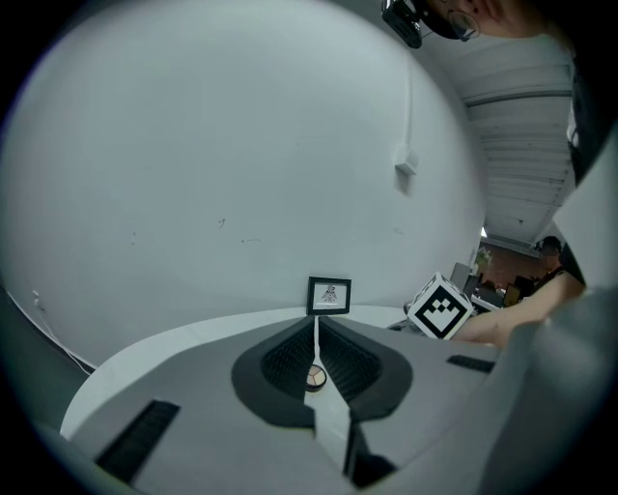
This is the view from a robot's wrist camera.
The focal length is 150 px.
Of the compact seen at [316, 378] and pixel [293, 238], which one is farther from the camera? Pixel [293, 238].
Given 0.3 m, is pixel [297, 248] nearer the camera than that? No.
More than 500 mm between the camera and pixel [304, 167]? No.
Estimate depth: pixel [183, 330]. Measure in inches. 8.6 in.
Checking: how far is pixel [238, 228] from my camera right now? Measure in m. 0.331 m.
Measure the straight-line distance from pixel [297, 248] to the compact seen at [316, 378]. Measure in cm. 30.1 cm.
